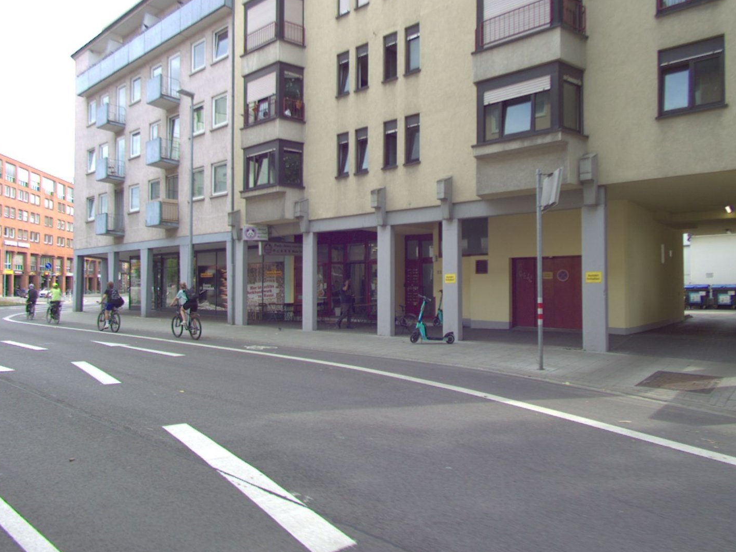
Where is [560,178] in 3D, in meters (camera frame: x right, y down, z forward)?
(3.57, -1.76, 9.70)

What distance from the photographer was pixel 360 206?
16.3 metres

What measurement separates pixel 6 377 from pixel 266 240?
11.3 meters

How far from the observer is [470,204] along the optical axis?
13910 mm

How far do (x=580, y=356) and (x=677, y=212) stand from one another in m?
7.37

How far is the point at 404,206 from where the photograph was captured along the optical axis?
1524cm

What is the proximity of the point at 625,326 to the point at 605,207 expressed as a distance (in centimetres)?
367

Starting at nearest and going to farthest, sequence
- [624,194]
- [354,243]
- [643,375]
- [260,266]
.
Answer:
[643,375]
[624,194]
[354,243]
[260,266]

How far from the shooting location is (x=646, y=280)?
49.6 feet

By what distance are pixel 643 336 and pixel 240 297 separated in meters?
13.9

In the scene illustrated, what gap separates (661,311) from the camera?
16.5m

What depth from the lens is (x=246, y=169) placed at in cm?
1864

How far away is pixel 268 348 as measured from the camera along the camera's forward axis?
1430cm

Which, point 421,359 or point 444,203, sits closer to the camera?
point 421,359

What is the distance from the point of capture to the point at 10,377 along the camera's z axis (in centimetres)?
842

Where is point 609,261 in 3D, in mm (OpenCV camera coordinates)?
(5450, -322, 11888)

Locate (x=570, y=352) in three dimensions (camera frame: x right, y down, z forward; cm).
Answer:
(468, 171, 1215)

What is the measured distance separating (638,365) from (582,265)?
190 inches

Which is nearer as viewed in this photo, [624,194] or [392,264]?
[624,194]

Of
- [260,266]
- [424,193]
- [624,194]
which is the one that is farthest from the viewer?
[260,266]

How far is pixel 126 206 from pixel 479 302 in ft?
64.4

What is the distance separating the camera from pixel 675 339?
13240mm

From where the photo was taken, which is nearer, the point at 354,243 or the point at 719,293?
the point at 354,243
